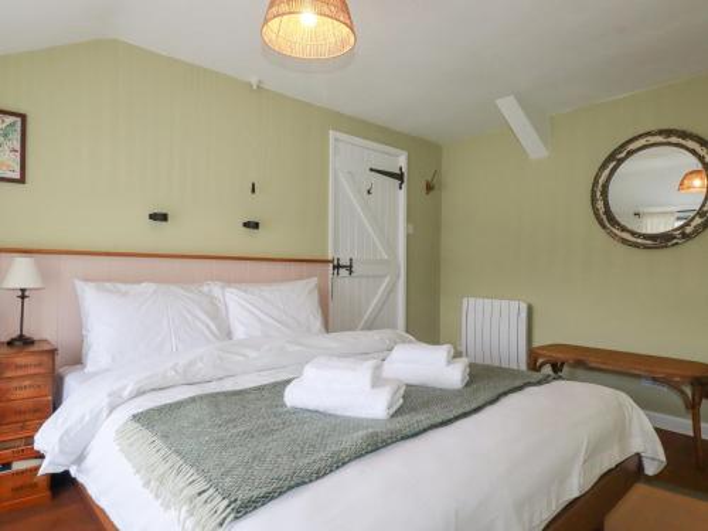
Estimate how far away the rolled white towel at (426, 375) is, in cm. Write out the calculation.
Endpoints: (382, 373), (469, 373)
Actual size ≈ 37.2 cm
Size in the image = 469 − 382 = 87 px
Focal length ≈ 440 px
Distance = focal length × actual size ÷ size in the image = 440 × 37.2 ÷ 87 = 188.1 cm
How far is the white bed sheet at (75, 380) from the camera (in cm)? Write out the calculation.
Endpoints: (56, 405), (95, 372)
Actual size ≈ 24.6 cm
Size in the image = √((95 − 56)² + (405 − 372)²) = 51 px
Distance = focal length × actual size ÷ size in the image = 440 × 24.6 ÷ 51 = 212.2 cm
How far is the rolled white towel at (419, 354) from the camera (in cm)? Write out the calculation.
Endpoints: (389, 353), (453, 355)
Actual size ≈ 28.6 cm
Size in the image = √((453 − 389)² + (355 − 353)²) = 64 px
Distance = focal length × actual size ÷ size in the image = 440 × 28.6 ÷ 64 = 196.6 cm
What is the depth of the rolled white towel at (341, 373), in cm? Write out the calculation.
Endpoints: (302, 370), (380, 375)
Actual size ≈ 27.5 cm
Size in the image = √((380 − 302)² + (375 − 370)²) = 78 px
Distance = focal length × actual size ÷ size in the image = 440 × 27.5 ÷ 78 = 155.1 cm
